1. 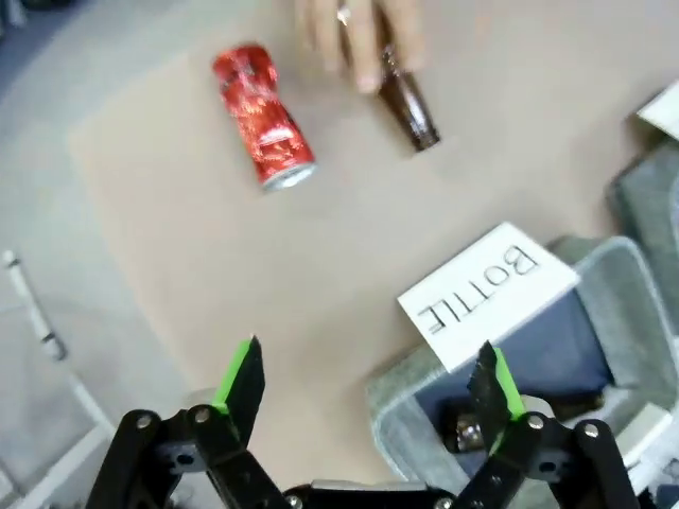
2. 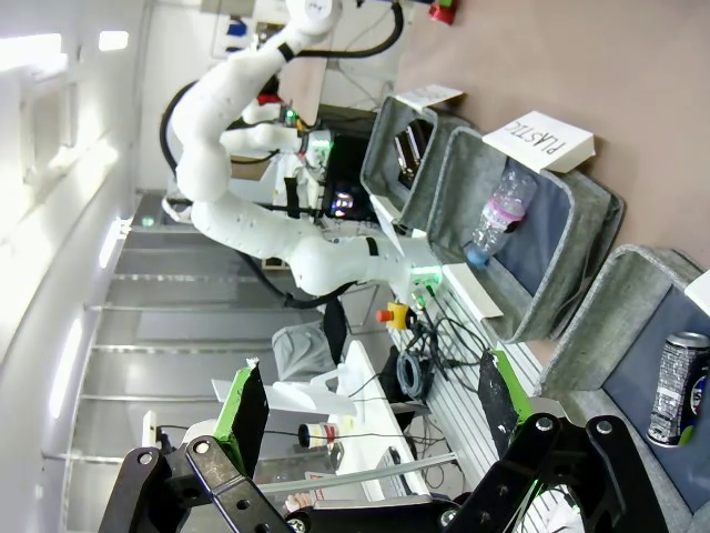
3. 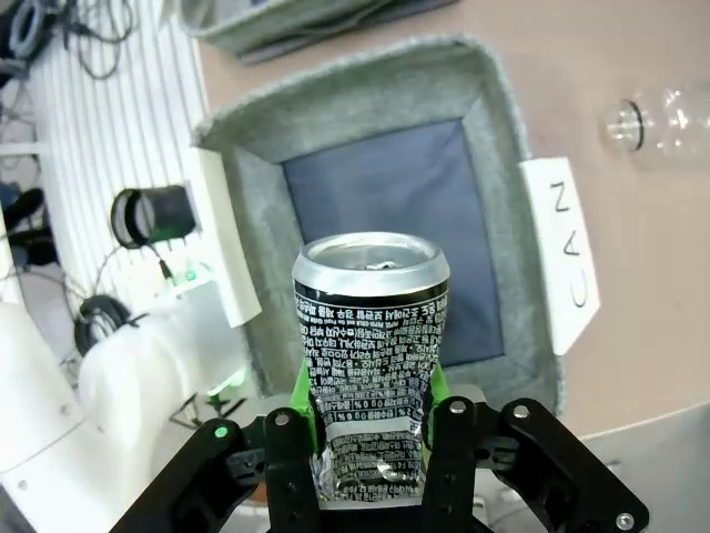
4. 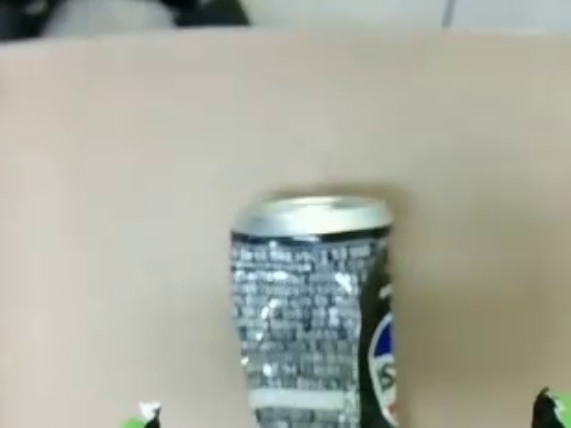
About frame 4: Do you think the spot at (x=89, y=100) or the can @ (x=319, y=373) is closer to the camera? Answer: the can @ (x=319, y=373)
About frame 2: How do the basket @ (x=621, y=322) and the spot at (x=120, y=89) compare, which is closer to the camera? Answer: the basket @ (x=621, y=322)
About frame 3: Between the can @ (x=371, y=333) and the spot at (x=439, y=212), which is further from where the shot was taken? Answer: the spot at (x=439, y=212)
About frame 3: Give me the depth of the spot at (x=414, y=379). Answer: 117mm
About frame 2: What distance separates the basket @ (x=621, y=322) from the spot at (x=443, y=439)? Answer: 759mm
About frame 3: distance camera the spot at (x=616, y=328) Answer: 327mm
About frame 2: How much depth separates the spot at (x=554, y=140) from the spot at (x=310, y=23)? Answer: 242mm
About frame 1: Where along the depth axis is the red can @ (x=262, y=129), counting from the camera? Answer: 296mm
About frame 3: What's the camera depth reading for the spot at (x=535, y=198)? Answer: 226mm
